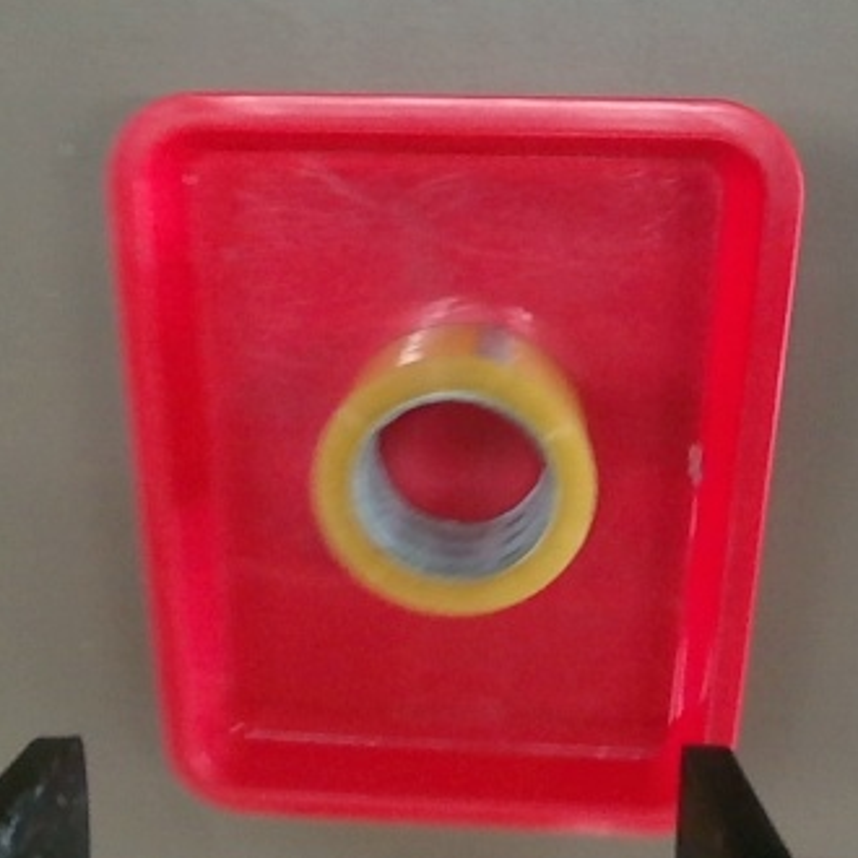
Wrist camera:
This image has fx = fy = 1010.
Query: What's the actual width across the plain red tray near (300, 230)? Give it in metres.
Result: 0.266 metres
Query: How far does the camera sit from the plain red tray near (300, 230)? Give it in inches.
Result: 16.5 inches
